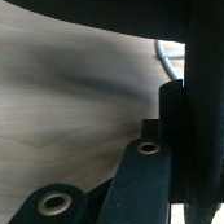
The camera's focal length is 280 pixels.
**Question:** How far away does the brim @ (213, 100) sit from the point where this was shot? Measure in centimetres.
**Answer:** Looks like 6cm.

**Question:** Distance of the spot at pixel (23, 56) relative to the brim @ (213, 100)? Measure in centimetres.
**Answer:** I get 18cm.

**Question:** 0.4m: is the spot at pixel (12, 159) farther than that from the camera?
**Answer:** No.

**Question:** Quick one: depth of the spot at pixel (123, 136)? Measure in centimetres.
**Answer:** 20cm, roughly.

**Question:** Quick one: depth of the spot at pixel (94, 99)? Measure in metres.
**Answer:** It's roughly 0.21m from the lens.

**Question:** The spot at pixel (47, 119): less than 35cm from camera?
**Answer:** Yes.

